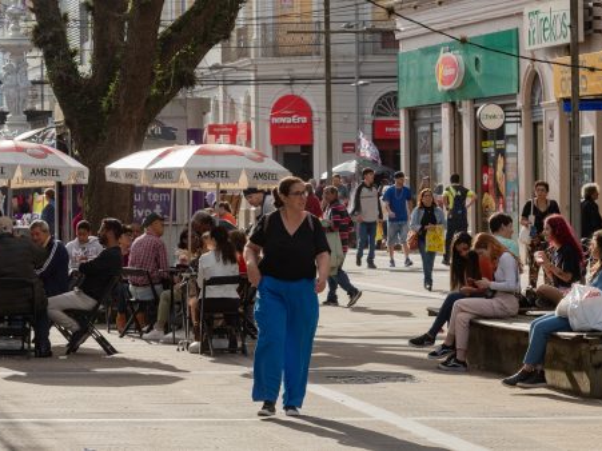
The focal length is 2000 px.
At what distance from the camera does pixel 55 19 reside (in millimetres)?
25303

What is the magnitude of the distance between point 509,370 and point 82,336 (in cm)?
463

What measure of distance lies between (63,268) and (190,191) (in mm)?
6486

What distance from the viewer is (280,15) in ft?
211

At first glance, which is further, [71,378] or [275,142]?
[275,142]

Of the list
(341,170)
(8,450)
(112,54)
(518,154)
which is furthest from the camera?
(341,170)

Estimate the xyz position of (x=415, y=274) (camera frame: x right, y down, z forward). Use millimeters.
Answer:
(1952, 829, 33975)

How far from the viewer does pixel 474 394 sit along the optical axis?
48.7 feet

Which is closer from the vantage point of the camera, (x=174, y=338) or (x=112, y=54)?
(x=174, y=338)

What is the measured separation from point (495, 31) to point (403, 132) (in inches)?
287

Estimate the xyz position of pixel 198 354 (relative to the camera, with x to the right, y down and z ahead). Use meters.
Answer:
(-0.97, 1.22, 18.89)

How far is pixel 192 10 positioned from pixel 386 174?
30880 mm

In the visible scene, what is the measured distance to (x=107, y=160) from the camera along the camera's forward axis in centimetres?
2504

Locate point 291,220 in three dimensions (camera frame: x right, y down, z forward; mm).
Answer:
(-64, -32, 13656)

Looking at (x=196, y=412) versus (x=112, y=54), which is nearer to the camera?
(x=196, y=412)

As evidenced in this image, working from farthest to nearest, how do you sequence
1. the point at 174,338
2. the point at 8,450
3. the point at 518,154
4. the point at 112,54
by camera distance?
the point at 518,154 → the point at 112,54 → the point at 174,338 → the point at 8,450

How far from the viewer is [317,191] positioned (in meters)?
47.3

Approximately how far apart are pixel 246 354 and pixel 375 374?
97.9 inches

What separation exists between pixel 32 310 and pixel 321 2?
46771 mm

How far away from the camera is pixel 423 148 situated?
45196mm

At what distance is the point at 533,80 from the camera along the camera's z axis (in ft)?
122

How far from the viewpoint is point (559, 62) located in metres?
33.5

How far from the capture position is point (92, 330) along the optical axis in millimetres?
18697
